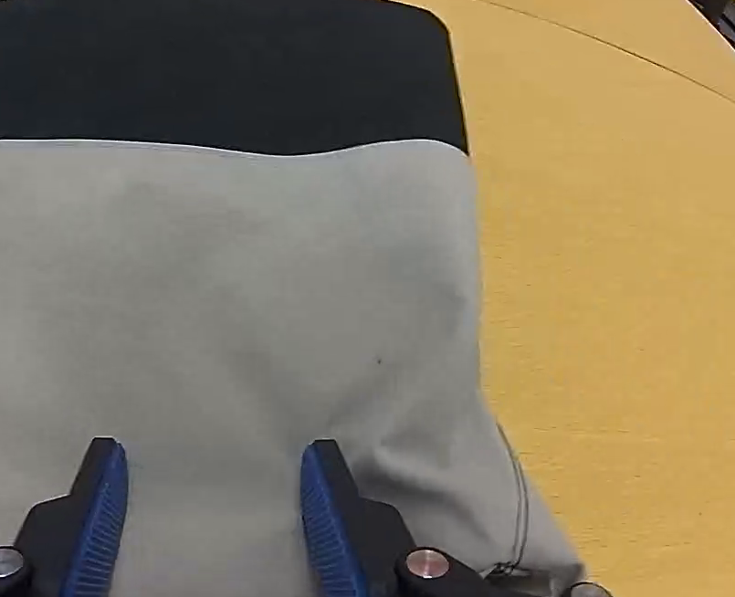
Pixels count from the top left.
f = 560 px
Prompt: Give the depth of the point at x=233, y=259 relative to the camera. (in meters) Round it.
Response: 0.14 m

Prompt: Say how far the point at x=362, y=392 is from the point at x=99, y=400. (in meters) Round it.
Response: 0.06 m

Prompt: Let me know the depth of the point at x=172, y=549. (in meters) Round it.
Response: 0.10 m

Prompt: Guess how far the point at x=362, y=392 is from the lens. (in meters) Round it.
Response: 0.13 m

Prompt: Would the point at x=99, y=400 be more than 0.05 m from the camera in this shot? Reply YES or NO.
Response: YES

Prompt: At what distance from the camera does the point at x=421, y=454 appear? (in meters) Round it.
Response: 0.12 m

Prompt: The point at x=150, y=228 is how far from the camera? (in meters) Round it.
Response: 0.13 m

